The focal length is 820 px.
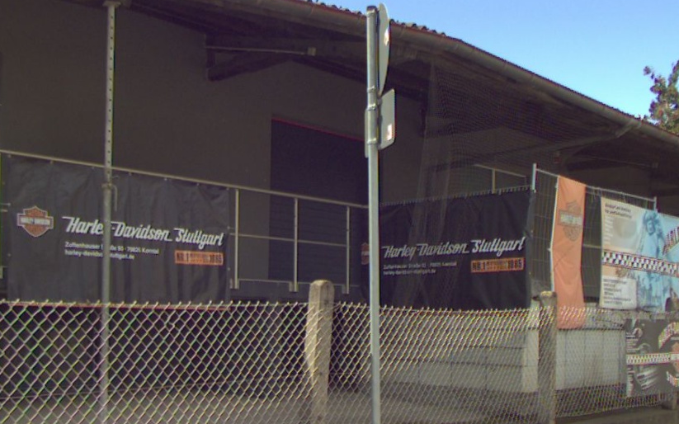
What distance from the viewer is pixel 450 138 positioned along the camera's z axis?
16.0 meters

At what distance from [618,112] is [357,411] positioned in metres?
6.18

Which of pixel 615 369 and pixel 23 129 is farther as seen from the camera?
pixel 615 369

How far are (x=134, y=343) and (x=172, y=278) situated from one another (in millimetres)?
1933

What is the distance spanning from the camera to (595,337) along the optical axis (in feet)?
35.4

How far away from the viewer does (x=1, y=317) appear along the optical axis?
29.6 feet

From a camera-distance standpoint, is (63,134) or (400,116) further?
(63,134)

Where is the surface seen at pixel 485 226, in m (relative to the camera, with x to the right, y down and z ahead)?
(1.71, 0.18, 10.07)

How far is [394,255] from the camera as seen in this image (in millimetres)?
10924

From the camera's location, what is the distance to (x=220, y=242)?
11547 mm

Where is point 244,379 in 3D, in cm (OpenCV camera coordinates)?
(-120, 205, 1020)

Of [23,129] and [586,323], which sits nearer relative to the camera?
[23,129]

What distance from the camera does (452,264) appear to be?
10285 mm

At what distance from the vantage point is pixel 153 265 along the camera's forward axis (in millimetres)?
8687

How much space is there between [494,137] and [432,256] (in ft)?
23.6

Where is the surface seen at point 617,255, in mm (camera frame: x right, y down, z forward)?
(3622, 576, 11274)

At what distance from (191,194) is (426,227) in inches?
123

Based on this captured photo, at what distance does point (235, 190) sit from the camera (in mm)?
11862

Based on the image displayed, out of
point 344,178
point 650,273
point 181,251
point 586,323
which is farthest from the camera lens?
point 344,178

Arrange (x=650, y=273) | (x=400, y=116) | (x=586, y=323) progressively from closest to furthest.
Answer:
1. (x=400, y=116)
2. (x=586, y=323)
3. (x=650, y=273)

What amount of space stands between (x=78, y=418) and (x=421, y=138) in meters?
9.17

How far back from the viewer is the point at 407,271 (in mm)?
10227

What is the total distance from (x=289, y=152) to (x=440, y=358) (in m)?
4.45
